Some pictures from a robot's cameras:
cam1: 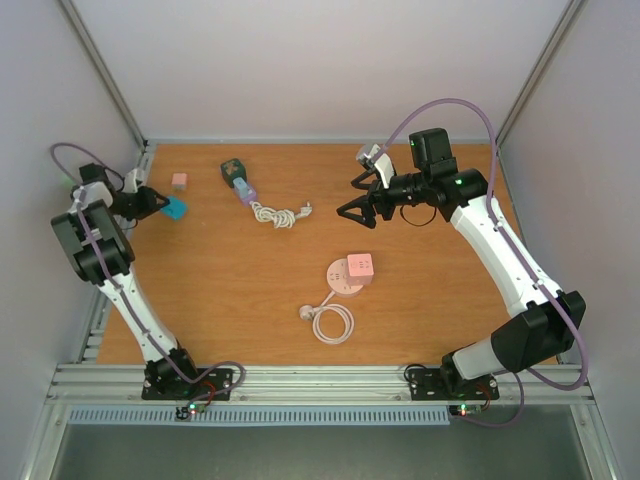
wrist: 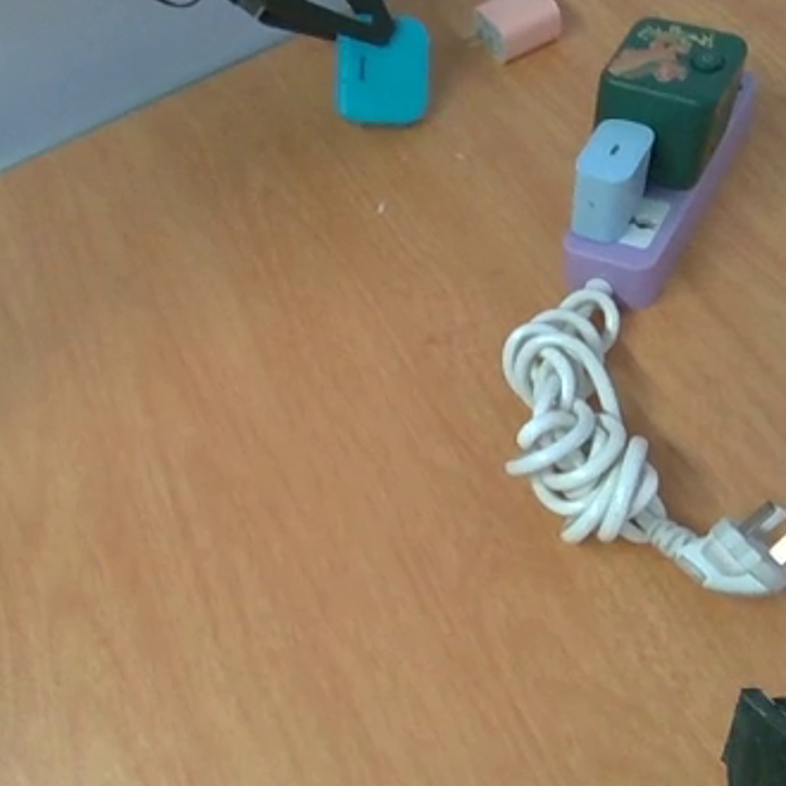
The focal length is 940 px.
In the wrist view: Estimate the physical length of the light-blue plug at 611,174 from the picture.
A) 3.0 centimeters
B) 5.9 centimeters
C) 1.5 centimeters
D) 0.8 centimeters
B) 5.9 centimeters
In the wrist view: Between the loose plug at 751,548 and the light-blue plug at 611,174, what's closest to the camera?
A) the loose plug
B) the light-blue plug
A) the loose plug
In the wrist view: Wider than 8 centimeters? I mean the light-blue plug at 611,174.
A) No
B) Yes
A) No
